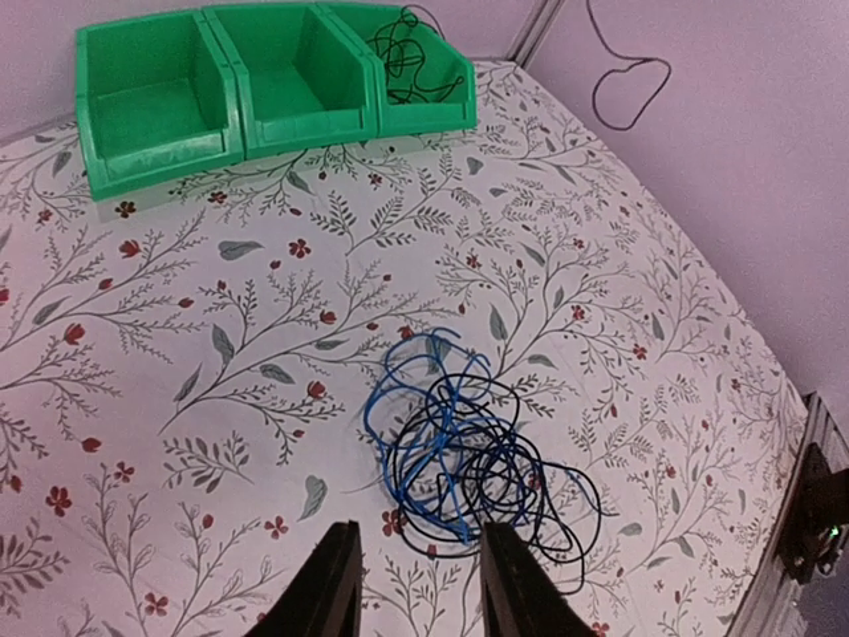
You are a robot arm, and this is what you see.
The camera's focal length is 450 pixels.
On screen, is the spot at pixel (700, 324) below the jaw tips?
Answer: no
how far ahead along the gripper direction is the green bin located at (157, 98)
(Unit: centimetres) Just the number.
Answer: 34.1
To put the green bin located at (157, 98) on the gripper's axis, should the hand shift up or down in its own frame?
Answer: up
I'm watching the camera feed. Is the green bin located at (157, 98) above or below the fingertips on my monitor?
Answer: above
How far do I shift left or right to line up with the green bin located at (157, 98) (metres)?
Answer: left by 0.254
